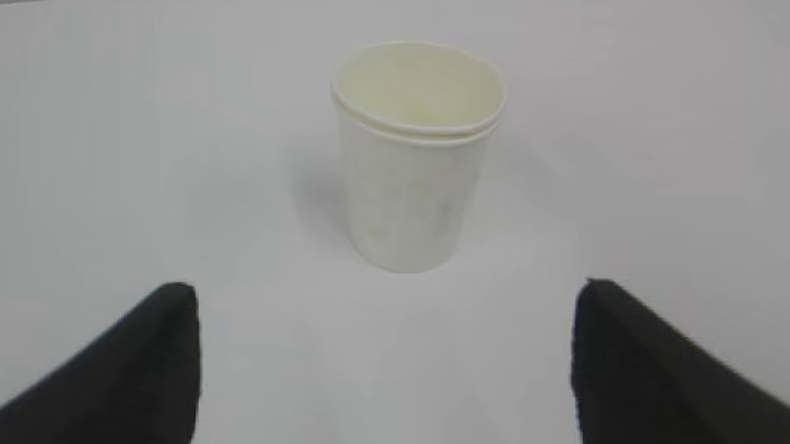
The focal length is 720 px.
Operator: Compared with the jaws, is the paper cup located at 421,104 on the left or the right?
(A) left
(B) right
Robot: (B)
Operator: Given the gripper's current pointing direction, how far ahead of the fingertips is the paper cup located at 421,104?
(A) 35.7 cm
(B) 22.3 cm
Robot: (B)
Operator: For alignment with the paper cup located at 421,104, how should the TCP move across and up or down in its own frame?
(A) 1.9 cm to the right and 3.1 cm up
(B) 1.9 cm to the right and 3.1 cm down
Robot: (B)
